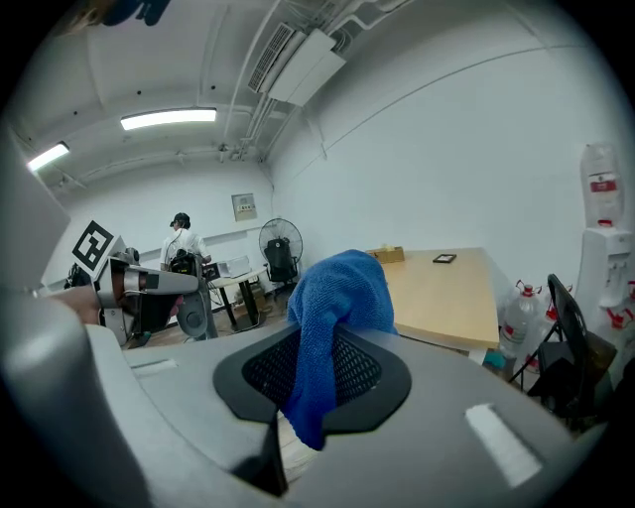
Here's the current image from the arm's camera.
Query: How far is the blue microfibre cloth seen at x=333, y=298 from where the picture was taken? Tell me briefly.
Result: I'd say 10 cm.
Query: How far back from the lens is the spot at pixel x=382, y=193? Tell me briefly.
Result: 137 cm, roughly.
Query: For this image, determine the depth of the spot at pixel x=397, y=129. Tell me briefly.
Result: 104 cm.
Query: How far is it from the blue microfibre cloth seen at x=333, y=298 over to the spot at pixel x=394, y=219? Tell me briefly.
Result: It's about 146 cm.
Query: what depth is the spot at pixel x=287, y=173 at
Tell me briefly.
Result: Depth: 266 cm.
